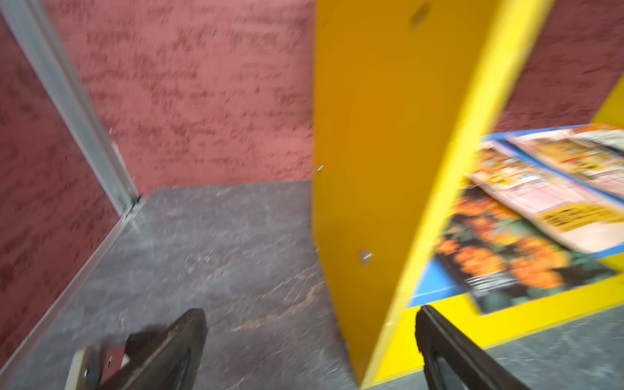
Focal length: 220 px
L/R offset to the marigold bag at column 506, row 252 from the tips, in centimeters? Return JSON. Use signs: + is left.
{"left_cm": -13.9}
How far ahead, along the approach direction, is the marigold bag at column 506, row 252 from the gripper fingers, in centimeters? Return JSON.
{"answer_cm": 5.8}
